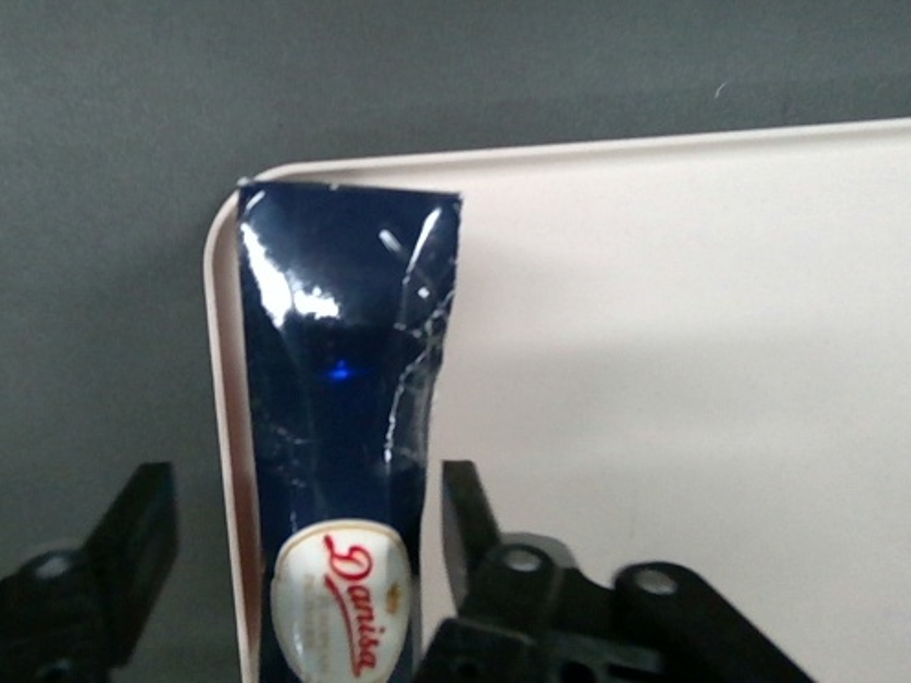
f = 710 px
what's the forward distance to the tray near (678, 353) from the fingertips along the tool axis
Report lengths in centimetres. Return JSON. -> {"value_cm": 11.8}
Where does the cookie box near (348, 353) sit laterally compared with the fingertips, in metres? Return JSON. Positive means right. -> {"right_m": 0.011}
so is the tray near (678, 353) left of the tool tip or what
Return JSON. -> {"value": false}
